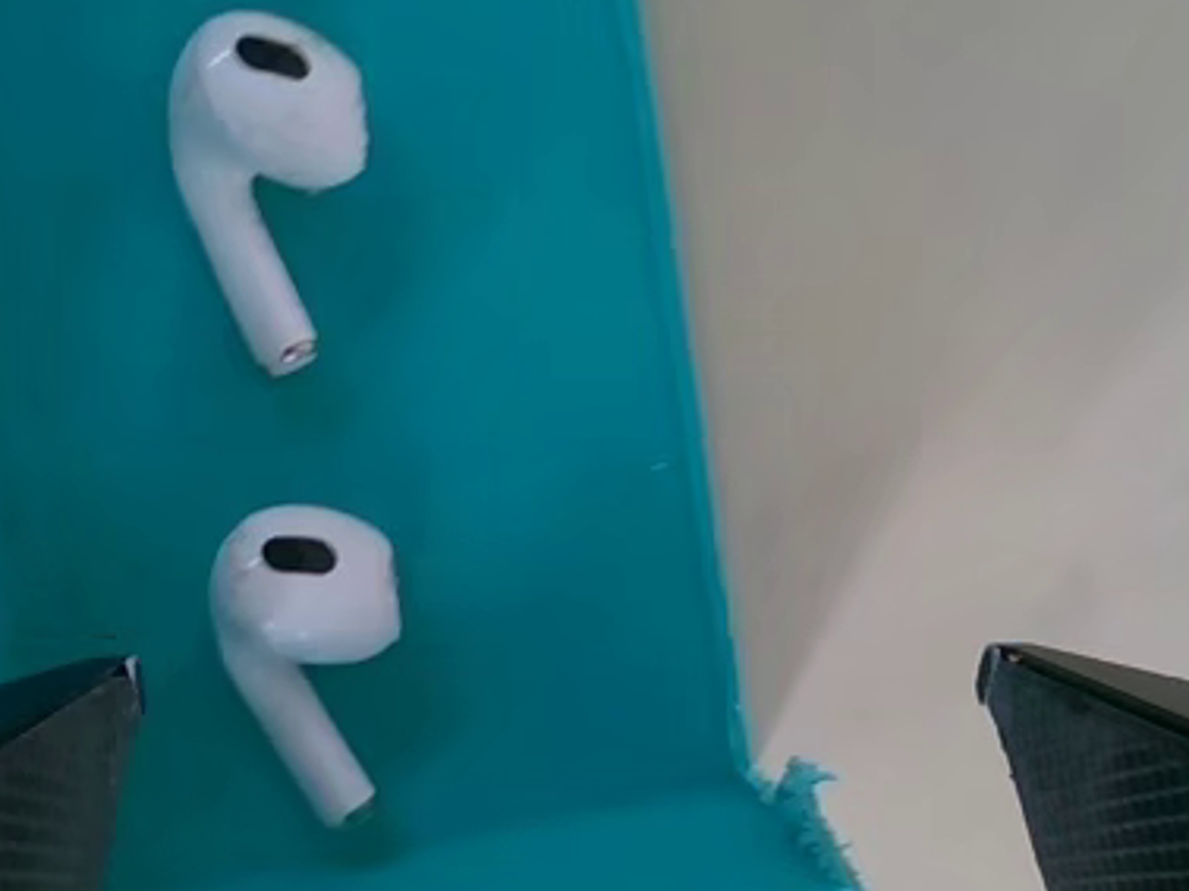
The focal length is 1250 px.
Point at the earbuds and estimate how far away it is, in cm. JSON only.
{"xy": [265, 165], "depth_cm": 12.3}
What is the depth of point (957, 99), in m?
0.147
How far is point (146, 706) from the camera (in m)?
0.130
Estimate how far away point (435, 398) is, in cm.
13.6
